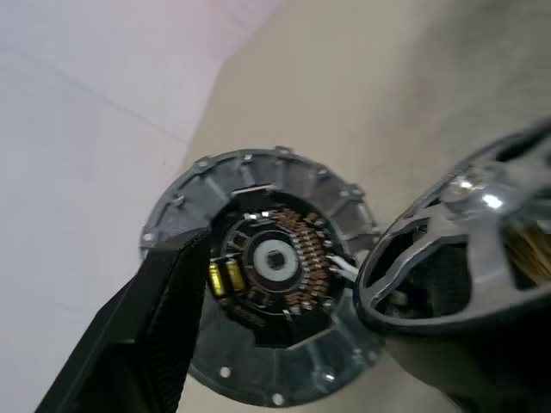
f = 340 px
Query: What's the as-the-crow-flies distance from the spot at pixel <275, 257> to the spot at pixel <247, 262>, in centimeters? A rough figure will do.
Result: ~1 cm
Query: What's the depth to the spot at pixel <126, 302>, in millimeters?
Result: ~65 mm
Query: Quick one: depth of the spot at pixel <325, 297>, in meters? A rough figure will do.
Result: ~0.10 m
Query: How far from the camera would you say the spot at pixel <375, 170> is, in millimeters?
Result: ~208 mm
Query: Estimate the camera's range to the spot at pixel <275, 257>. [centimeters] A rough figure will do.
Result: ~11 cm
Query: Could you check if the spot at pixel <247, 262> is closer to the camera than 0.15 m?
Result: yes
